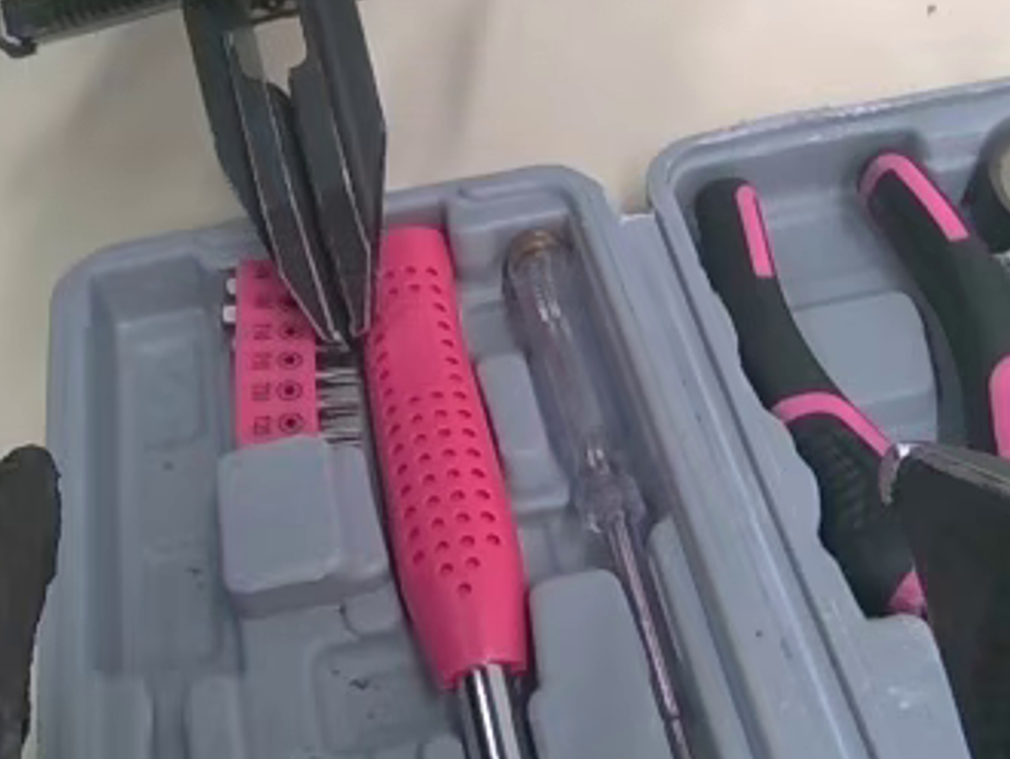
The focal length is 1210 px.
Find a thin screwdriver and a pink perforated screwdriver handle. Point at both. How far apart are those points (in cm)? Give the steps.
Thin screwdriver: at (543, 283), depth ≈ 24.4 cm
Pink perforated screwdriver handle: at (454, 530), depth ≈ 20.6 cm
Offset across the image ≈ 5.0 cm
Depth offset = 24.4 - 20.6 = 3.8 cm
Straight-line distance = sqrt(offset across the image^2 + depth offset^2) = sqrt(5.0^2 + 3.8^2) = 6.3 cm
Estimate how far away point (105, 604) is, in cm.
21.5
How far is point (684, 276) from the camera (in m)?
0.236
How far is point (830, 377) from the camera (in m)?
0.226
